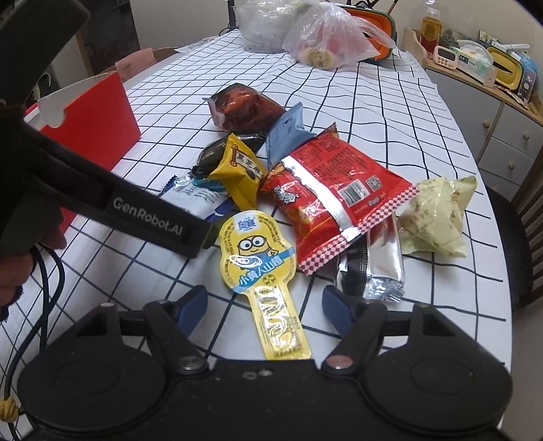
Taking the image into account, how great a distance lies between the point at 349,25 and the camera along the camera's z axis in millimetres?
350

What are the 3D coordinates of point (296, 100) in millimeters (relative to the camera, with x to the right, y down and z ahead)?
(43, -189, 331)

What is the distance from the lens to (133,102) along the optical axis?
0.411 m

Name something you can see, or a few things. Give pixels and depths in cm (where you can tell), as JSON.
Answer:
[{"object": "cabinet", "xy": [502, 129]}, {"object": "cream packet", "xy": [438, 217], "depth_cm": 14.8}, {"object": "red box", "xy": [92, 115], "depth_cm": 21.8}, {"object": "silver packet", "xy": [380, 265], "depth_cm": 15.3}]

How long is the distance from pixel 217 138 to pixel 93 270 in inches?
8.02

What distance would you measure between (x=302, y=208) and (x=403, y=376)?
0.132 meters

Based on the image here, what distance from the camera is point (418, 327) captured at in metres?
0.068

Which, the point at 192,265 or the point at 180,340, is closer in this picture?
the point at 180,340

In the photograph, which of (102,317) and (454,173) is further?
(454,173)

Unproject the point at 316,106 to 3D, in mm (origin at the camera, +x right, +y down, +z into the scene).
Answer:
(71, -177, 324)

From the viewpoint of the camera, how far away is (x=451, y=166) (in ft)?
0.787

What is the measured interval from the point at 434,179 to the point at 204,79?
0.459 m

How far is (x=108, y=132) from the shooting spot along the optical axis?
0.825 ft

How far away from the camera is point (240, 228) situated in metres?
0.191

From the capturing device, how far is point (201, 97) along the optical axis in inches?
14.86

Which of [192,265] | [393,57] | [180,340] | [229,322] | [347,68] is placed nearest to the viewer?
[180,340]

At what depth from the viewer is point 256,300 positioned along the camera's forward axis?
15.6 cm

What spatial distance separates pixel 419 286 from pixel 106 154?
356mm
